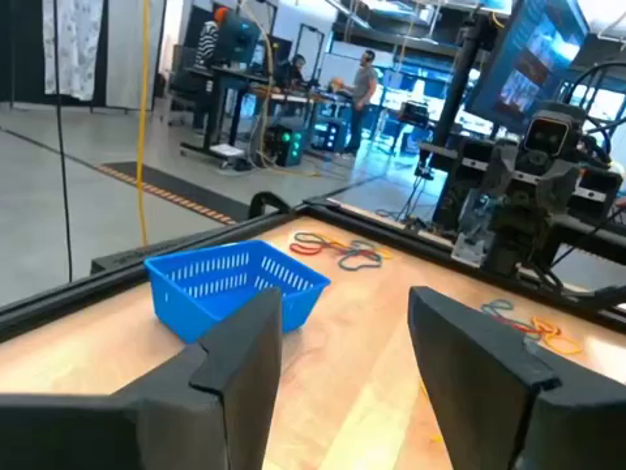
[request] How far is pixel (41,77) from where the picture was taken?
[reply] 485.1 centimeters.
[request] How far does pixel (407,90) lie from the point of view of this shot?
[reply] 514.4 centimeters.
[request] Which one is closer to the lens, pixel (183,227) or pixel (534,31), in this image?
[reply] Pixel (534,31).
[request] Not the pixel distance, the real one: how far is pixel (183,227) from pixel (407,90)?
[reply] 352.7 centimeters.
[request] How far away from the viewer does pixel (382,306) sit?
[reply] 54.0 centimeters.
